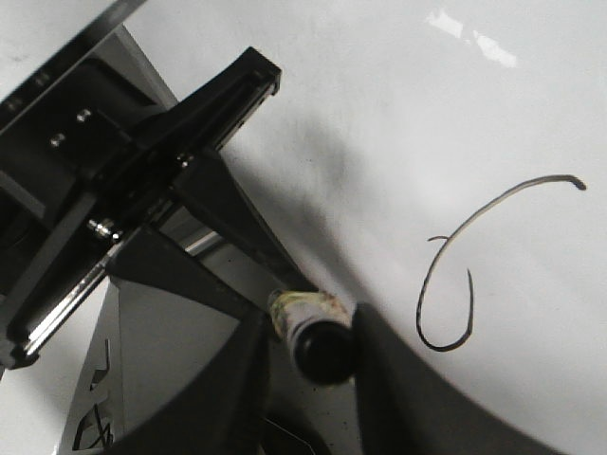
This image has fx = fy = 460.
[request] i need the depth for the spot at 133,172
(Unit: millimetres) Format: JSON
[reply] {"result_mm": 176}
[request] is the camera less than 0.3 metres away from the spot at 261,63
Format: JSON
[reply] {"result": true}
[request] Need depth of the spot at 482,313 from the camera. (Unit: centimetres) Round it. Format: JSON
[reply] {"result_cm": 23}
